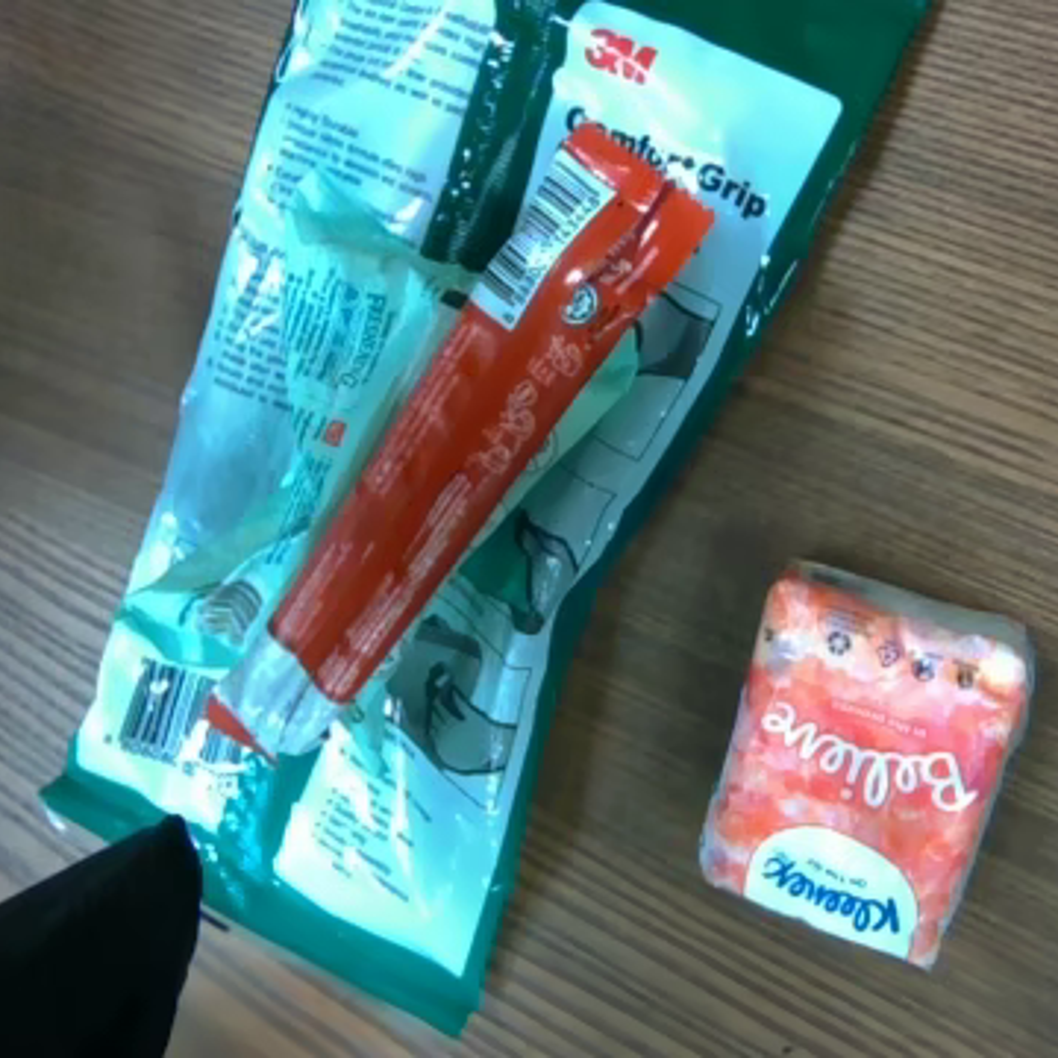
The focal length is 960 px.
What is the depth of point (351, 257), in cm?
19.8
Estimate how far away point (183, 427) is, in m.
0.24
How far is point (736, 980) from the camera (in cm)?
24.2
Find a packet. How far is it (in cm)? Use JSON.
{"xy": [886, 695], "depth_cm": 19.0}
